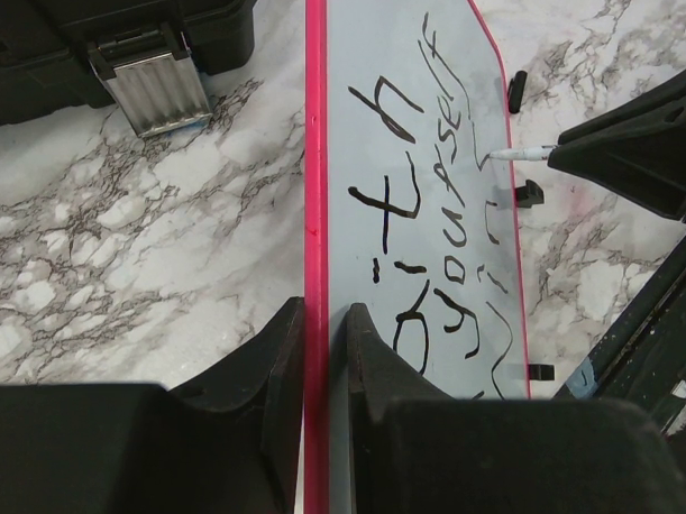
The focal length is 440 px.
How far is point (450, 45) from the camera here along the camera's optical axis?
0.274 metres

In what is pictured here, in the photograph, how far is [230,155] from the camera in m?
0.378

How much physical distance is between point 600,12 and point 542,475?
55.1 cm

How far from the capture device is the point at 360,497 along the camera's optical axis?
0.065 meters

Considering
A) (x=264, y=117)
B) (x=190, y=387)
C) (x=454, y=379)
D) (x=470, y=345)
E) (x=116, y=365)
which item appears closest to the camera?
(x=190, y=387)

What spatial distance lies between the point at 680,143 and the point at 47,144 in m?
0.445

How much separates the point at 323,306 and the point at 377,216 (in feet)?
0.171

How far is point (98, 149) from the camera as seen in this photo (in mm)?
367

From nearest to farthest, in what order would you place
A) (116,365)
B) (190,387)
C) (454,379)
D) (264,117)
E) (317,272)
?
(190,387)
(317,272)
(454,379)
(116,365)
(264,117)

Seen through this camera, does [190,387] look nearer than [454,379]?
Yes

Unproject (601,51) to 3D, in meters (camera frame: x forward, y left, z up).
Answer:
(0.437, -0.259, 0.206)

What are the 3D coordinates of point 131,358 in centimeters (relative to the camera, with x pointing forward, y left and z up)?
(34.2, 16.6, -8.0)

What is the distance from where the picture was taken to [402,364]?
0.301 ft

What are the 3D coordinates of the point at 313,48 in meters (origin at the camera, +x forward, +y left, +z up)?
(0.152, 0.010, 0.072)

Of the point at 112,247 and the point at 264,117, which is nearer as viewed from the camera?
the point at 112,247

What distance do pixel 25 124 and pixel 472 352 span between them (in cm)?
39.5

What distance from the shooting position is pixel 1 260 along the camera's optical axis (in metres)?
0.344

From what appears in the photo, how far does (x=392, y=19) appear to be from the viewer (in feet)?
0.675

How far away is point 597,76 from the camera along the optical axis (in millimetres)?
431

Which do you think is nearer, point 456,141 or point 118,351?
point 456,141

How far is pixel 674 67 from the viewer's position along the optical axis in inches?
17.43

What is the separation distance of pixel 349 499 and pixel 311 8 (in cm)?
16.2

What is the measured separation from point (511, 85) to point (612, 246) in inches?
6.96
